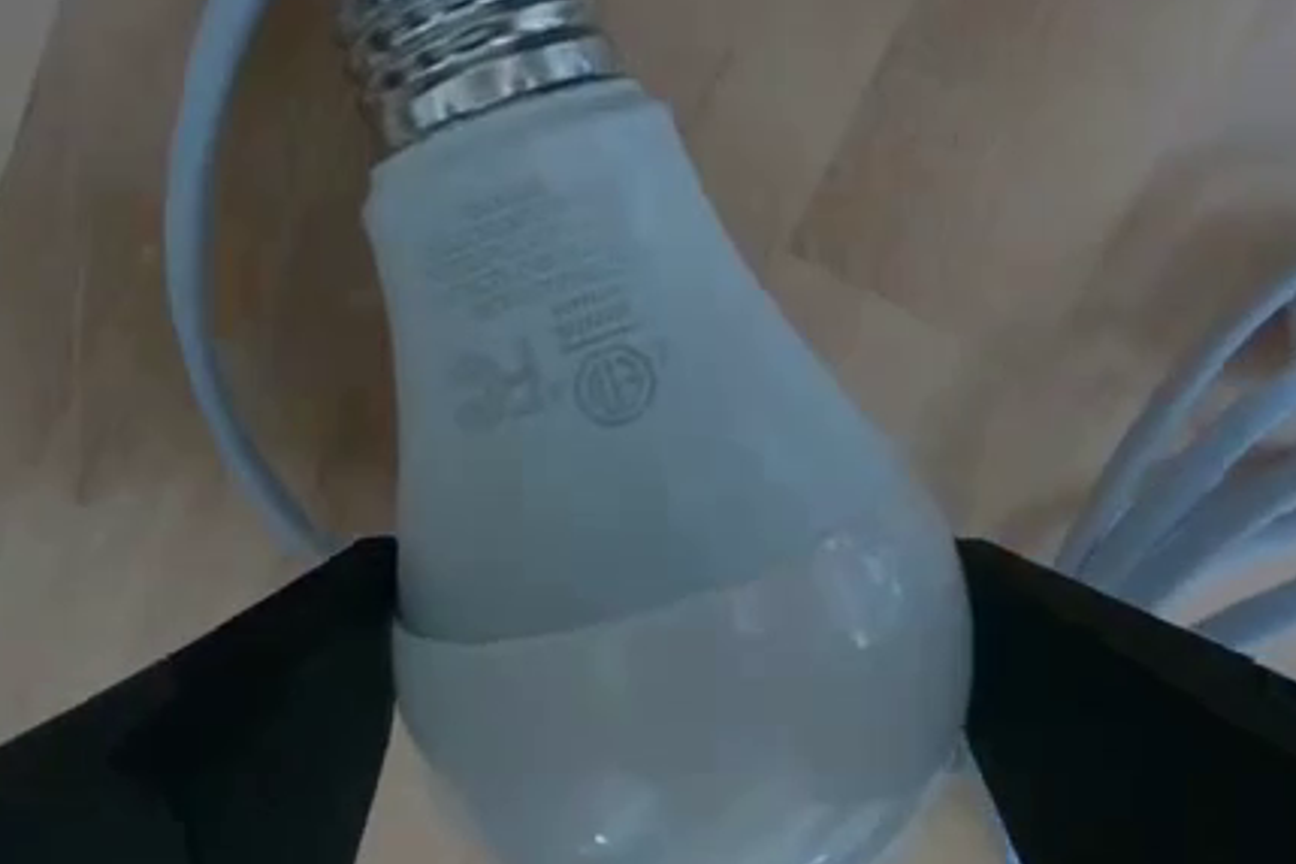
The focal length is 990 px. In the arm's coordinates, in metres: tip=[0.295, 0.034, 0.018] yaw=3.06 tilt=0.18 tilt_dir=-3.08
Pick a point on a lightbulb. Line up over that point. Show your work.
Lightbulb: at (632, 463)
Going straight down, the gripper lands at: (673, 571)
Gap right in the image ≈ -0.009 m
Gap up in the image ≈ 0.020 m
Image right, in the arm's axes = (cos(yaw), sin(yaw)) = (cos(3.06), sin(3.06)) = (-0.997, 0.082)
Image up, in the arm's axes = (-sin(yaw), cos(yaw)) = (-0.082, -0.997)
Move = gap right × image right + gap up × image up = -0.009 × (-0.997, 0.082) + 0.020 × (-0.082, -0.997) = (0.007, -0.021) m
New position = tip + move = (0.295, 0.034) + (0.007, -0.021) = (0.302, 0.013) m
Distance to move = √(0.007² + (-0.021)²) = 0.022 m
Lined up already (within 0.02 m)? 0.022 ≥ 0.02, so no
